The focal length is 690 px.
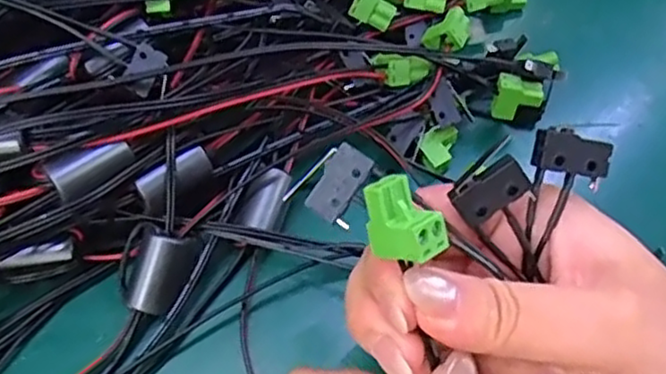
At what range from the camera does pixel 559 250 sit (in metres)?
0.183

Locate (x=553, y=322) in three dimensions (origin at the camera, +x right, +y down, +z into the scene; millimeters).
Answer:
(52, 32, 163)

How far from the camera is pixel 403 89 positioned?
0.278 metres

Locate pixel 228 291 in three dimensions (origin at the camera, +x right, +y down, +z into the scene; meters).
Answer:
(-0.039, 0.039, 0.262)

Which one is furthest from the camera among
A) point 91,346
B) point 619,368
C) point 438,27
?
point 438,27

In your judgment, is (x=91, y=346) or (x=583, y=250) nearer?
(x=583, y=250)

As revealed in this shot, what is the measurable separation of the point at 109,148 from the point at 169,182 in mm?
24

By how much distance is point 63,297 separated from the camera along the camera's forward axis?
0.255 meters

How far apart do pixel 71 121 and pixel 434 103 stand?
0.451 feet

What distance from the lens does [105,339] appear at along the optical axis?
0.834 ft

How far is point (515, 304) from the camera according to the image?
164mm

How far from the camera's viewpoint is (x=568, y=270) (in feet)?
0.596

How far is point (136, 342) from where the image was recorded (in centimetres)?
24.5

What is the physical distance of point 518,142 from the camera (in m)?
0.310

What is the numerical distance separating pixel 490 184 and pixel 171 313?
133 mm

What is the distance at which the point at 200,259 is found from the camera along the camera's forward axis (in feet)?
0.836

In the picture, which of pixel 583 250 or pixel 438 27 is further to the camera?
pixel 438 27

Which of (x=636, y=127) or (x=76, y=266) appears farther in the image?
(x=636, y=127)

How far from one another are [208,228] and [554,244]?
12.7 centimetres

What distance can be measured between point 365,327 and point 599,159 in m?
0.075

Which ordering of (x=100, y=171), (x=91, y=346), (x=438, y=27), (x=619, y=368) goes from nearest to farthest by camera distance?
(x=619, y=368)
(x=100, y=171)
(x=91, y=346)
(x=438, y=27)

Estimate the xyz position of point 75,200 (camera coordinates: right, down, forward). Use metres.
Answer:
(-0.084, 0.005, 0.226)
